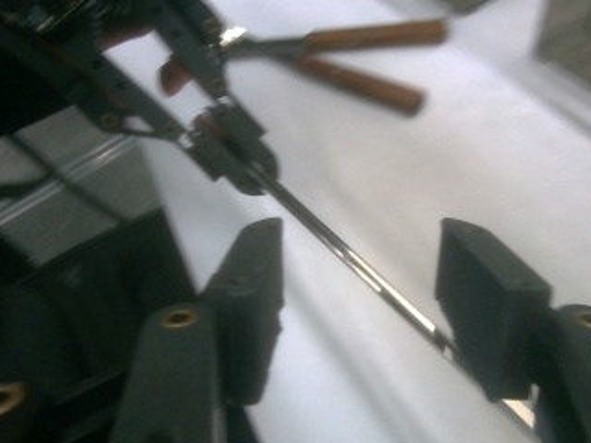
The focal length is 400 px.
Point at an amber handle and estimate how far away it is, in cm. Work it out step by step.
Location: (412, 32)
Endpoints: (305, 40), (445, 31)
Apparent size = sqrt((445 - 305)^2 + (40 - 31)^2) = 140 px
Physical size: about 9.7 cm
Depth = focal length * physical size / apparent size = 400 * 9.7 / 140 = 27.7 cm
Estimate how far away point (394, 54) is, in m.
0.28
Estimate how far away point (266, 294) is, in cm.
7.9
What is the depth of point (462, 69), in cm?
25.5
